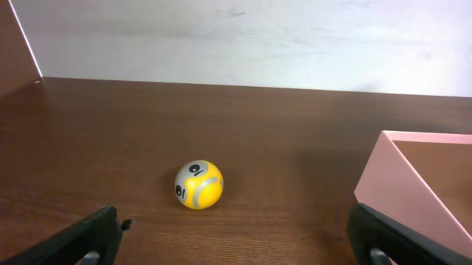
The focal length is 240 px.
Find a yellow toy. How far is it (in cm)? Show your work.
Location: (199, 179)
Edges: (199, 160), (199, 209)
Size in pixels = 209 − 160 = 49 px
Real size ≈ 5.7 cm
Distance = focal length × real size / size in pixels = 240 × 5.7 / 49 = 27.9 cm
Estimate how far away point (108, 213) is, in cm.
8.8
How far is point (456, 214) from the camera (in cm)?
29.6
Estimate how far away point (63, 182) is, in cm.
32.8
